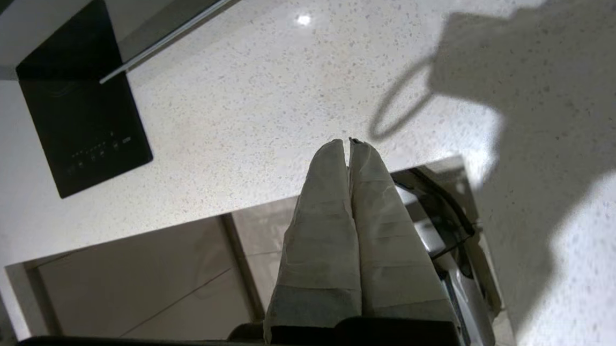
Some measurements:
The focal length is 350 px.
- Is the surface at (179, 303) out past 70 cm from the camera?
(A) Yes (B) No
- (A)
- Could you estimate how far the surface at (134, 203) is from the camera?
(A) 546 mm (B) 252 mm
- (A)
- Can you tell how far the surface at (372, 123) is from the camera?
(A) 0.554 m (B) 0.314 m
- (B)
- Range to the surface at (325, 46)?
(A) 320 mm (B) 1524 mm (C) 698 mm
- (A)
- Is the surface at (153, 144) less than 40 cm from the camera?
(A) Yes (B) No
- (B)
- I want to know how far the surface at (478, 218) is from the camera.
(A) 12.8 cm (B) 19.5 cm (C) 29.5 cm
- (C)
